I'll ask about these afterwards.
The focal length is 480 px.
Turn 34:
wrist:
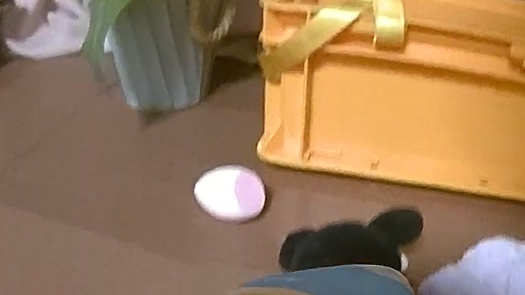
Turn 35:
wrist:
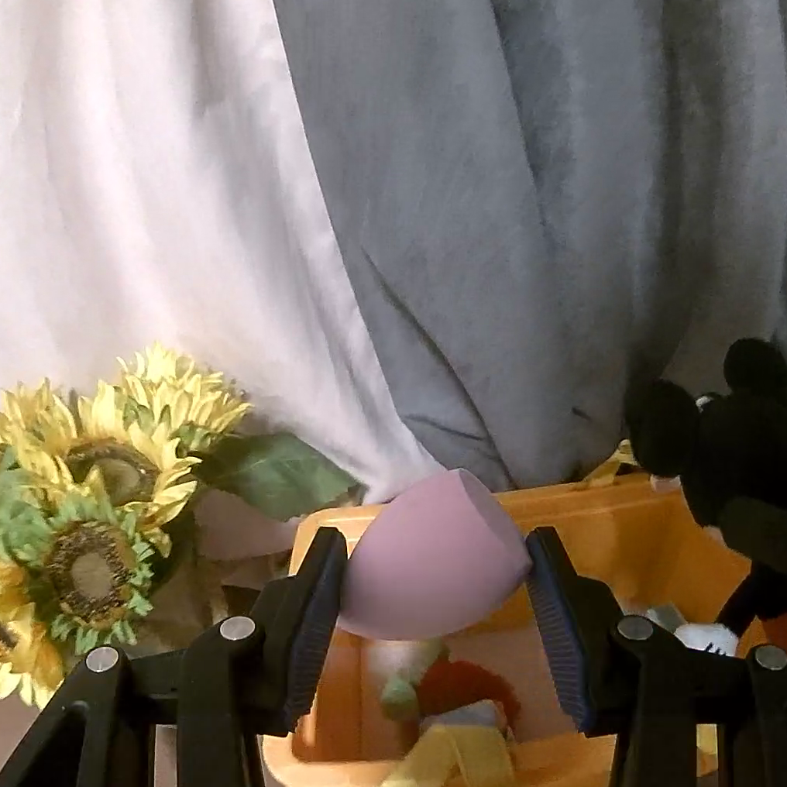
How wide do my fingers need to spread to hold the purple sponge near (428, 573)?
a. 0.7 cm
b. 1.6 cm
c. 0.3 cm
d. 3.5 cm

d

